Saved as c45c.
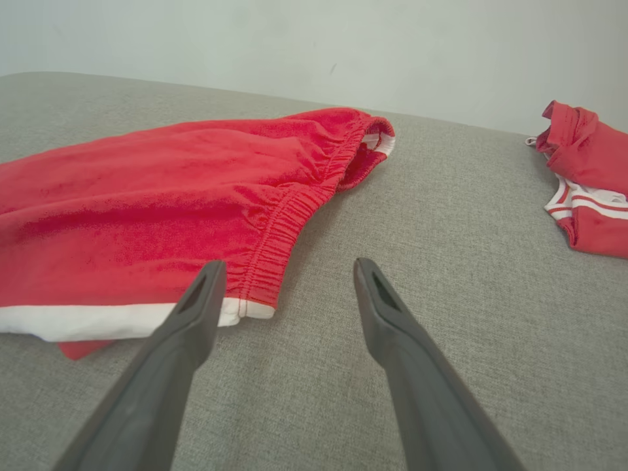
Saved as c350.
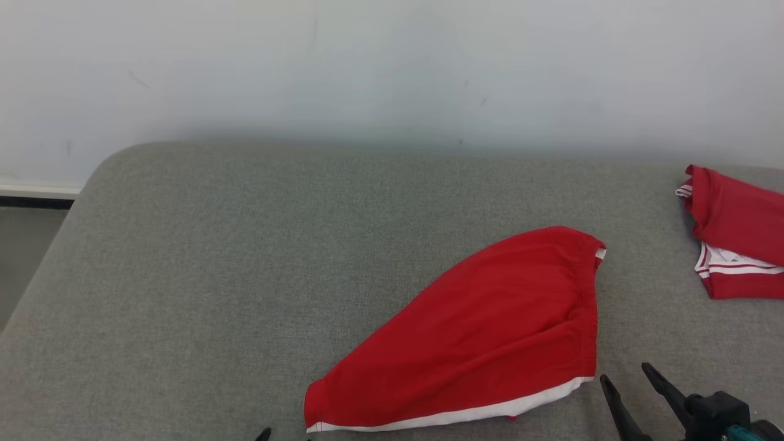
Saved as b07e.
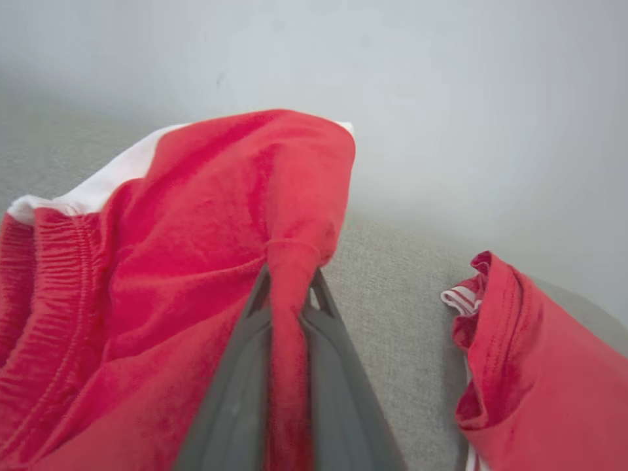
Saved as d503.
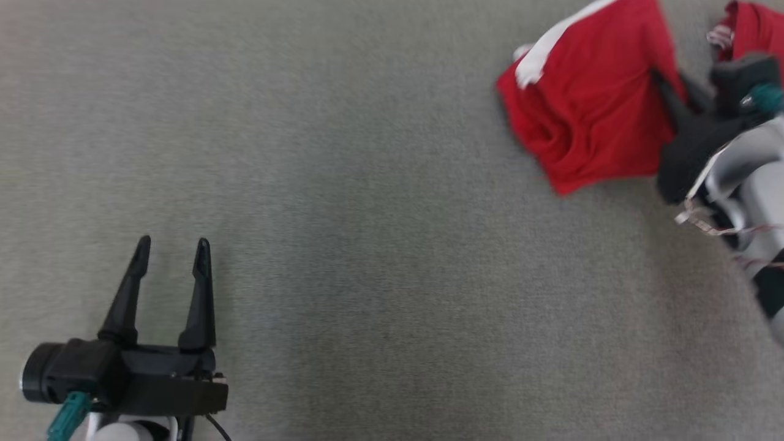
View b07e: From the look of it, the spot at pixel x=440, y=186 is 404 mm from the camera.
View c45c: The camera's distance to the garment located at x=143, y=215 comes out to 162 mm.
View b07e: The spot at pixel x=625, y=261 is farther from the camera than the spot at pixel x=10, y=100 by 145 mm.
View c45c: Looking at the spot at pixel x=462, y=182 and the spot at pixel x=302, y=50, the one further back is the spot at pixel x=302, y=50.
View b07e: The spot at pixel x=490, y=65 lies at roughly 315 mm from the camera.
